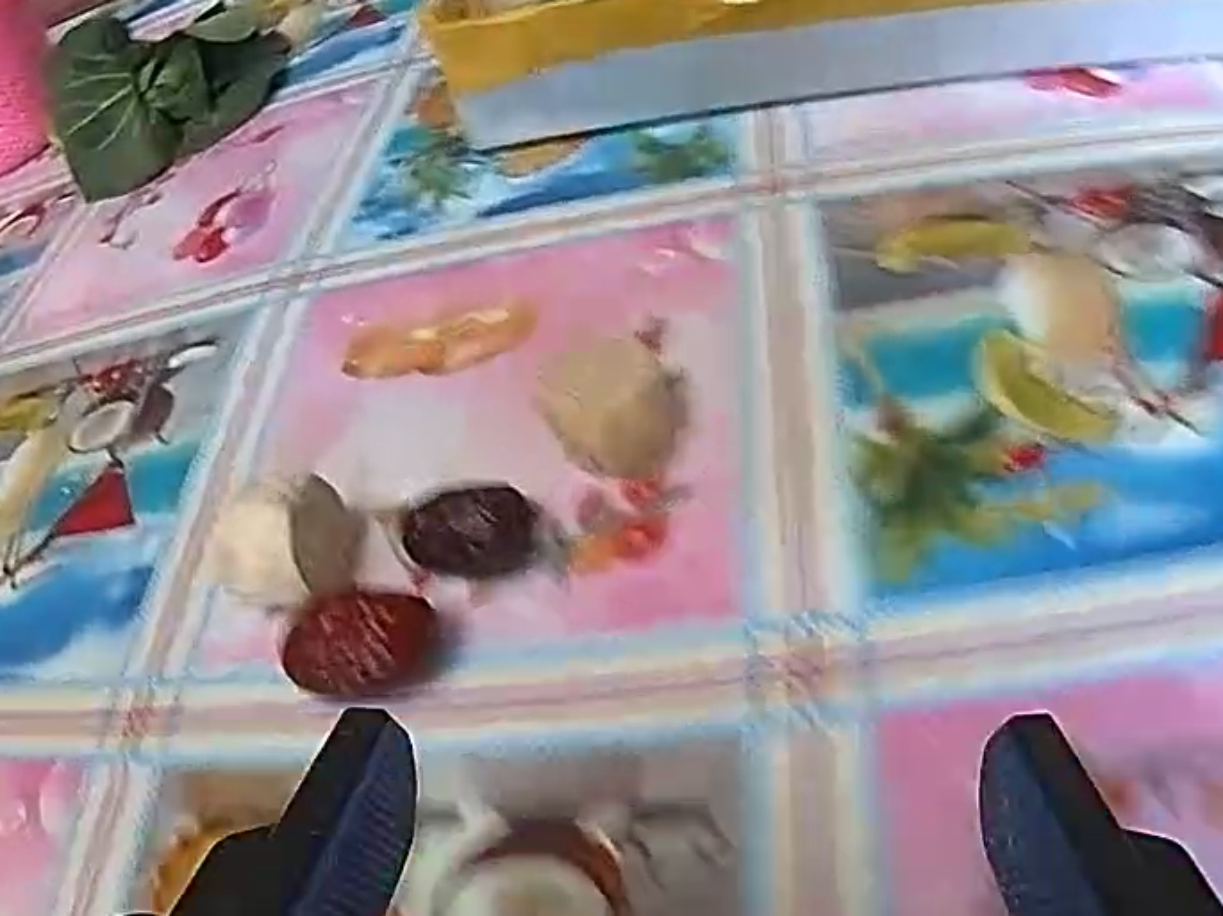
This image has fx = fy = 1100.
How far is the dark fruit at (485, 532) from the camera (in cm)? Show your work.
Real size: about 2.9 cm
Opposite edges: (397, 532), (536, 532)
Size in pixels = 536 - 397 = 139 px
Depth = focal length * real size / size in pixels = 1100 * 2.9 / 139 = 22.9 cm
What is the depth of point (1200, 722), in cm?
16.5
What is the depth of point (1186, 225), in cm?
25.0
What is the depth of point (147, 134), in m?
0.41
